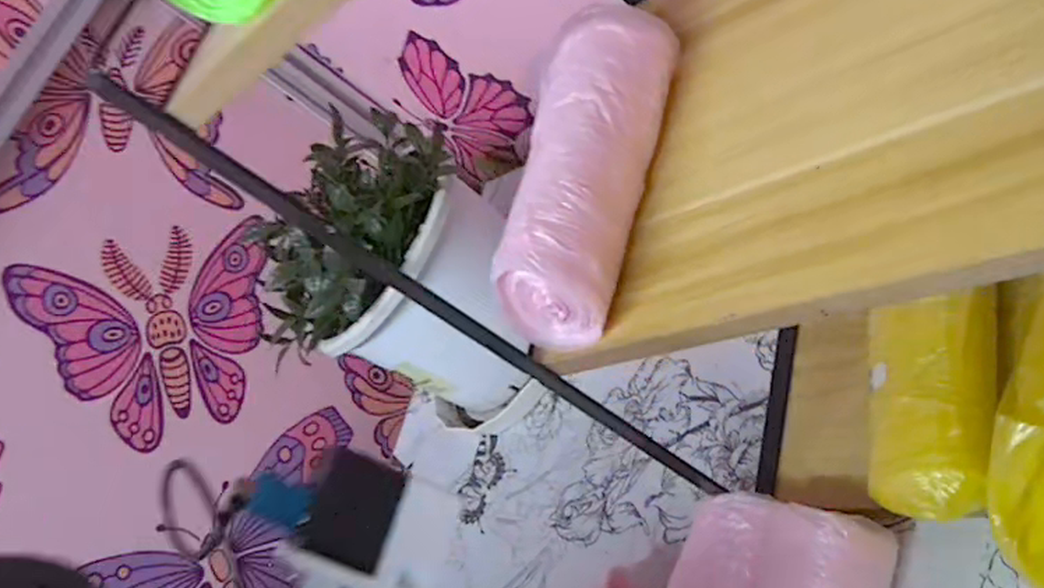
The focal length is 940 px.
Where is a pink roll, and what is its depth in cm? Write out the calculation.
Location: (610, 64)
Edges: (539, 344), (625, 7)
Apparent size = √((625 − 539)² + (344 − 7)²) = 348 px
True size ≈ 13.9 cm
Distance = focal length × true size / apparent size = 940 × 13.9 / 348 = 37.5 cm
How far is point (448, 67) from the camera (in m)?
0.877
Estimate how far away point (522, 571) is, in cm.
61.4
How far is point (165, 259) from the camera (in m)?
0.800
